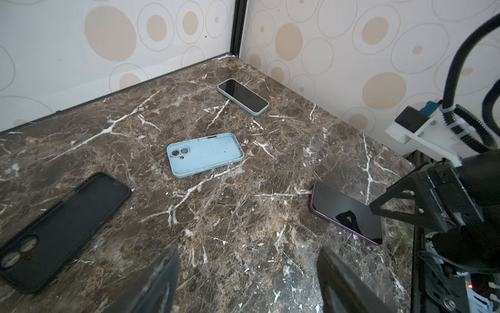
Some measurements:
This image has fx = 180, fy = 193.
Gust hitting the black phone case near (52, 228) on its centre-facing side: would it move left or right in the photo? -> left
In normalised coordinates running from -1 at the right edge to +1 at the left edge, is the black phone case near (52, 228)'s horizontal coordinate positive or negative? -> positive
